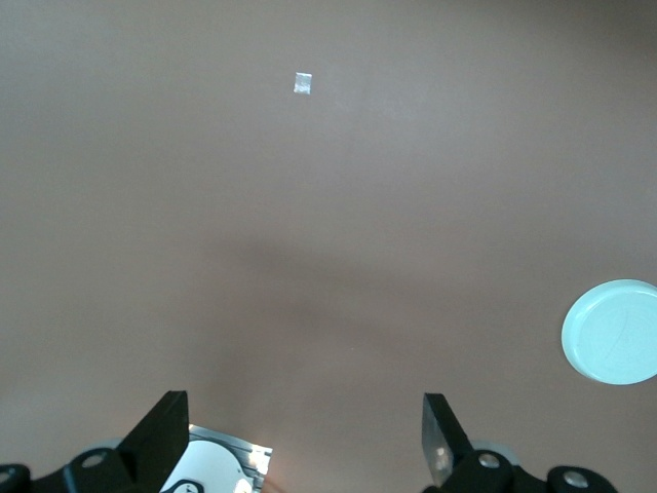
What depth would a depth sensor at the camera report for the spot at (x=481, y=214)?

~62.5 centimeters

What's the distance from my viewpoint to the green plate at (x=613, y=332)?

~63.0 centimeters

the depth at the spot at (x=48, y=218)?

~68.8 centimeters

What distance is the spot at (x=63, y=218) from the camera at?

~68.6 centimeters

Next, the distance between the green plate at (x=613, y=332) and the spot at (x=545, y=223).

~20.8 centimeters

